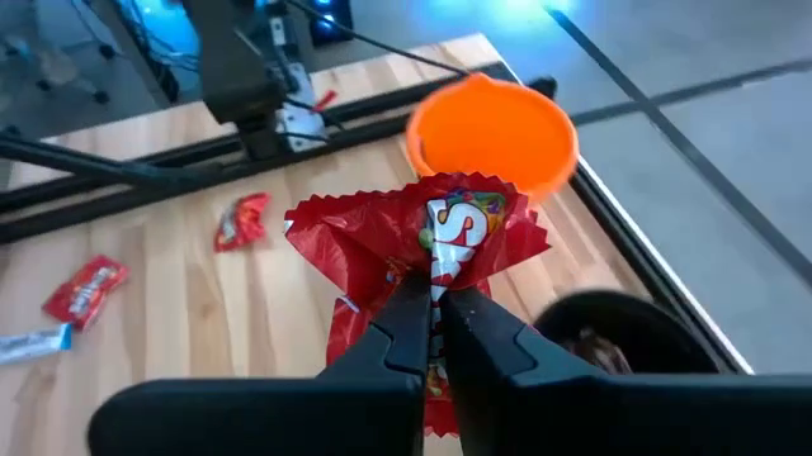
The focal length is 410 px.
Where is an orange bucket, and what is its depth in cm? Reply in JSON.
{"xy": [489, 128], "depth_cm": 48.5}
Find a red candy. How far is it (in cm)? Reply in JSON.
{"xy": [74, 303], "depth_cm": 45.6}
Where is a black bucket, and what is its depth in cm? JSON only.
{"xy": [661, 347], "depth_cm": 33.7}
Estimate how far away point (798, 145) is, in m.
1.68
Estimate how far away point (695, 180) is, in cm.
158.4
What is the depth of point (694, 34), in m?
2.13
